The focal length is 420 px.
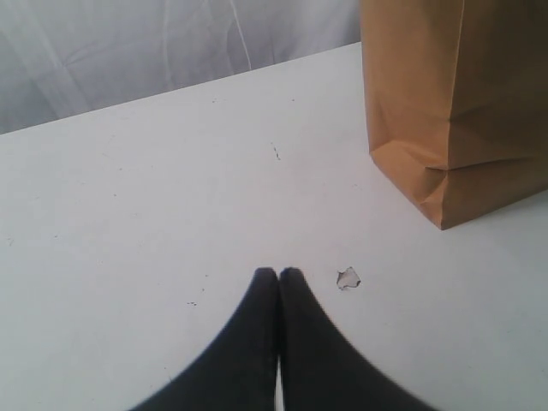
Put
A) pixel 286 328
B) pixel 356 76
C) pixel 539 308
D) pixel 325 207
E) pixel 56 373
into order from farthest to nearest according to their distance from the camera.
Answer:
pixel 356 76
pixel 325 207
pixel 56 373
pixel 539 308
pixel 286 328

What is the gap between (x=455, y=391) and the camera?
0.295 m

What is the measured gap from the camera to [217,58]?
80.5cm

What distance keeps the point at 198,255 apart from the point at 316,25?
54.7 cm

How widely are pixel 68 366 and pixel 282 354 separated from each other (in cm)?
34.5

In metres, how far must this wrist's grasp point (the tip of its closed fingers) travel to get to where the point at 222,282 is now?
0.296

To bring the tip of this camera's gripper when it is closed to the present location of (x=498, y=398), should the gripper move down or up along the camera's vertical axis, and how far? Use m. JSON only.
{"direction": "down", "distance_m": 0.112}

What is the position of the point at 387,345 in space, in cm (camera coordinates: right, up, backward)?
(8.9, -12.4, -33.0)

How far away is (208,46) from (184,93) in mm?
119

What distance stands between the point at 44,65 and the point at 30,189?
0.873ft

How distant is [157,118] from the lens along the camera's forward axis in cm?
68.2

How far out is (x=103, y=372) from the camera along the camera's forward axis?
355mm

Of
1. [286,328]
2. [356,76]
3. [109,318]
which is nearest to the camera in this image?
[286,328]

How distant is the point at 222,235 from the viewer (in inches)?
17.86

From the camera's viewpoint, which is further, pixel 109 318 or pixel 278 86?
pixel 278 86

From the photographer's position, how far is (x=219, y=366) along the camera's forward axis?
0.071 m

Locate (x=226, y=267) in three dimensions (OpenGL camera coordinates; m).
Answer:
(-0.046, -0.081, -0.418)

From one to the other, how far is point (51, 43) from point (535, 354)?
783 mm

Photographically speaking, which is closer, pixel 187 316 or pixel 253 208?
pixel 187 316

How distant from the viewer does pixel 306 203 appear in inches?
18.43

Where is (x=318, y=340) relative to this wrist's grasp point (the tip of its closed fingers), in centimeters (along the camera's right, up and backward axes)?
(0.7, 0.3, 4.0)

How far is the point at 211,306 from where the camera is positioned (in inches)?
15.20

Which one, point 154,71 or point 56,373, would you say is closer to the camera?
point 56,373

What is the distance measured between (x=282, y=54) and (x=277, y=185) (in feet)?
1.366

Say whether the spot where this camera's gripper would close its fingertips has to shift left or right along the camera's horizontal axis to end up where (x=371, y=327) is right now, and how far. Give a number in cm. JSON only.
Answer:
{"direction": "right", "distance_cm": 7.8}

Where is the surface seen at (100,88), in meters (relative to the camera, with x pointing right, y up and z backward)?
(-0.317, 0.180, -0.782)

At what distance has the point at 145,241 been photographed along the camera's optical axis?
0.467 metres
